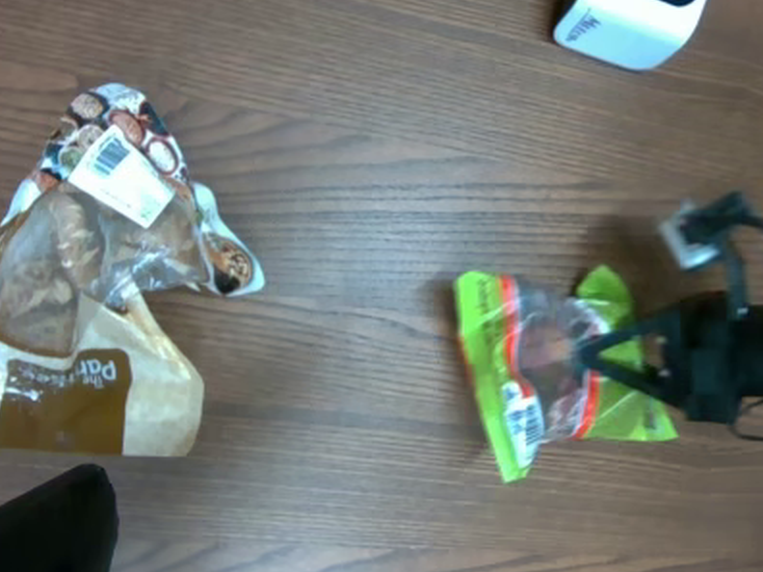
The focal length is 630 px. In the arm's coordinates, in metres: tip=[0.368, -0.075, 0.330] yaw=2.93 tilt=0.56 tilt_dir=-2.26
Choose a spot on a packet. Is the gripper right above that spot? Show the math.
Packet: at (51, 368)
Going straight down, the gripper lands at: (293, 348)
Offset right in the picture ~ -0.135 m
Offset up in the picture ~ -0.009 m
Picture right, in the arm's axes = (cos(yaw), sin(yaw)) = (cos(2.93), sin(2.93)) = (-0.978, 0.210)
Picture up, in the arm's axes = (-sin(yaw), cos(yaw)) = (-0.210, -0.978)
Move = offset right * picture right + offset up * picture up = -0.135 * (-0.978, 0.210) + (-0.009) * (-0.210, -0.978) = (0.134, -0.020) m
New position = tip + move = (0.368, -0.075) + (0.134, -0.020) = (0.502, -0.095) m
Distance to move = sqrt(0.134**2 + (-0.020)**2) = 0.135 m
Lined up (within 0.02 m)? 0.135 >= 0.02, so no
